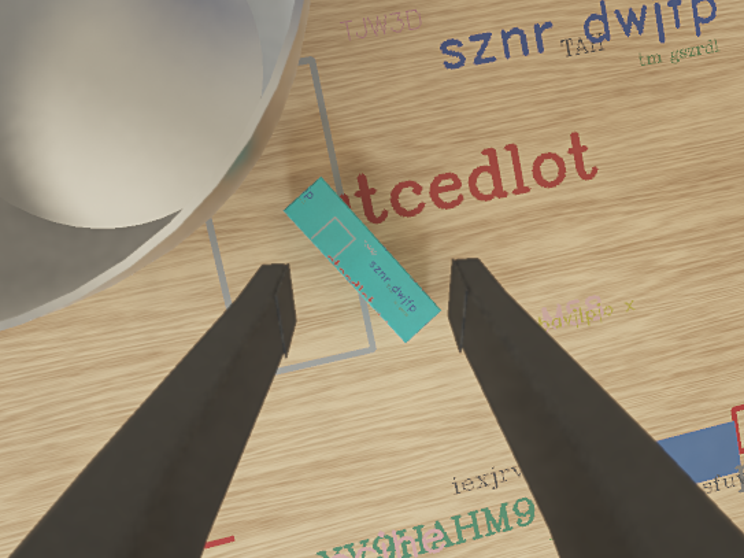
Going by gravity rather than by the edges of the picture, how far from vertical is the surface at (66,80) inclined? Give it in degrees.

Approx. 90 deg.

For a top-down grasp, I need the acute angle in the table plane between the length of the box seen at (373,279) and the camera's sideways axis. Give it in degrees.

Approx. 48 deg.

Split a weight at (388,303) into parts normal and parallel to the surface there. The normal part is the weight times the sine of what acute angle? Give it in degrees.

Approx. 90 deg.

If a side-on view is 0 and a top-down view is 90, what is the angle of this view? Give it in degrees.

Approx. 83 deg.

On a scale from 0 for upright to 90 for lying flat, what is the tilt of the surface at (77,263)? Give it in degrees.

Approx. 20 deg.

